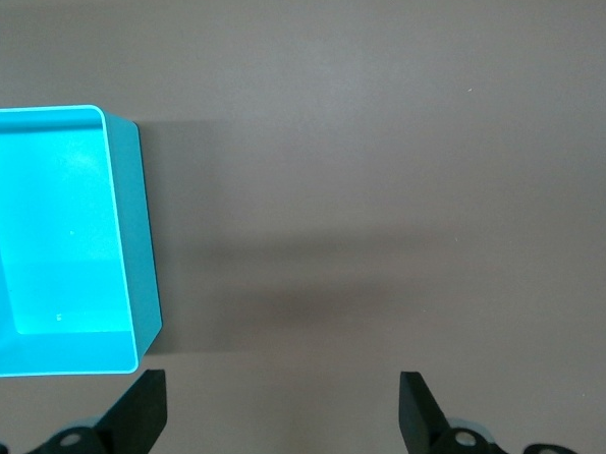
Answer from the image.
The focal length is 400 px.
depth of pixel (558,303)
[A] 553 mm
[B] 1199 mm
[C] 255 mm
[A] 553 mm
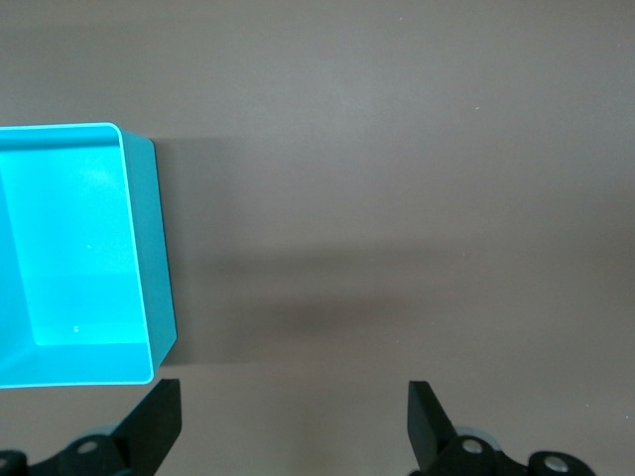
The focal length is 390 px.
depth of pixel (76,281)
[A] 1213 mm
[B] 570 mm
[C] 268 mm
[B] 570 mm
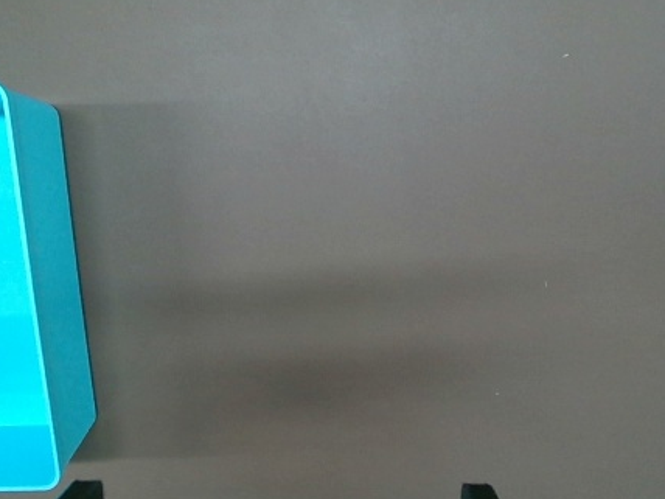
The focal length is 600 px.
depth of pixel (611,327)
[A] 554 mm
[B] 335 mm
[A] 554 mm
